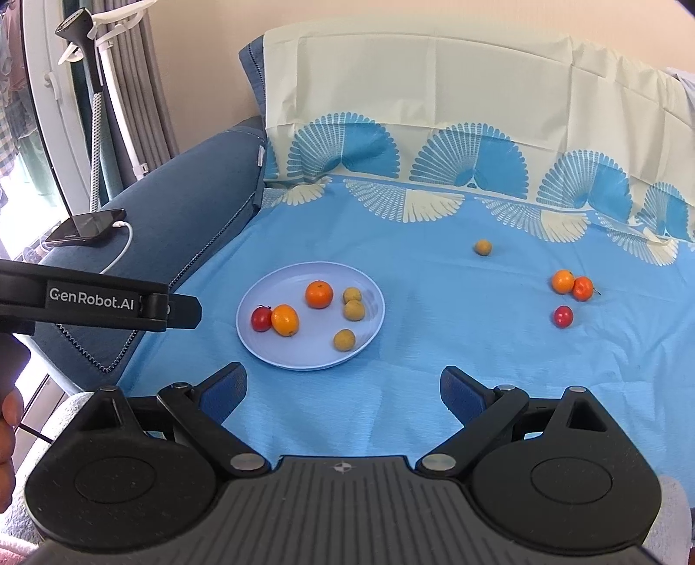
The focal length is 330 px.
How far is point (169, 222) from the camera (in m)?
0.446
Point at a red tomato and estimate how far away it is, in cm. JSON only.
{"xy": [261, 322], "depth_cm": 40.7}
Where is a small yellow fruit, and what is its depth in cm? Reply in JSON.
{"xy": [343, 340], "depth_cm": 37.8}
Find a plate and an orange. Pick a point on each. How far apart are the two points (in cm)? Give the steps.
Plate: pixel (309, 350), depth ≈ 39.0 cm
Orange: pixel (283, 318), depth ≈ 39.8 cm
Gap in the image plane ≈ 5.0 cm
Depth gap = 39.8 - 39.0 = 0.8 cm
Distance = √(gap in the image plane² + depth gap²) = √(5.0² + 0.8²) = 5.1 cm
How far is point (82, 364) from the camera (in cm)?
28.8
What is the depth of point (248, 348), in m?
0.367
